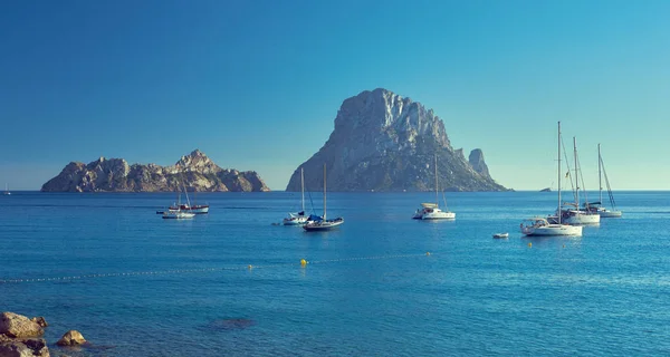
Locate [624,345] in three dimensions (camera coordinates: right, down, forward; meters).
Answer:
(18.04, 10.39, 36.06)

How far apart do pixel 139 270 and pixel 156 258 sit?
10737 mm

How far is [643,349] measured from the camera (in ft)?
115

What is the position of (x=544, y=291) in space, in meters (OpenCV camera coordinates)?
(18.73, 10.14, 51.81)

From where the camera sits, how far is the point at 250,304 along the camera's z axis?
4653 centimetres

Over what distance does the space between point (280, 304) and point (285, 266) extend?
2070cm

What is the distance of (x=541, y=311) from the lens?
145 ft

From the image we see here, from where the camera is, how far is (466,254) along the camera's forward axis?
78375mm

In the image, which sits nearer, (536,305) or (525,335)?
(525,335)

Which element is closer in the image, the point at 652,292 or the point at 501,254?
the point at 652,292

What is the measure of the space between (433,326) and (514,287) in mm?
16717

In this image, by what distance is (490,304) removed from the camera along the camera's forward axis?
4656 cm

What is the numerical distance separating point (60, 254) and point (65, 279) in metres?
21.5

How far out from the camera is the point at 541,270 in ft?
210

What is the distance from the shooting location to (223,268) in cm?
6550

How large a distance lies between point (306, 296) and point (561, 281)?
25.7 m

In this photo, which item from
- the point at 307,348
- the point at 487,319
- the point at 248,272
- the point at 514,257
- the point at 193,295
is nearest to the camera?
the point at 307,348

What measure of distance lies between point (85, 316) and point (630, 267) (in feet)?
188

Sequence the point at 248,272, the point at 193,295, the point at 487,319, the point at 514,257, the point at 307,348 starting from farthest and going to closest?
the point at 514,257 > the point at 248,272 > the point at 193,295 > the point at 487,319 > the point at 307,348

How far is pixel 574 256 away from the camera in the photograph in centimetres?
7650

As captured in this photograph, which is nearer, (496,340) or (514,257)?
(496,340)

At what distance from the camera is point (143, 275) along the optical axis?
199 ft

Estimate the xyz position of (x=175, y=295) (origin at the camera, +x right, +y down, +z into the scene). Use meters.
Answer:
(-13.81, 10.12, 50.25)
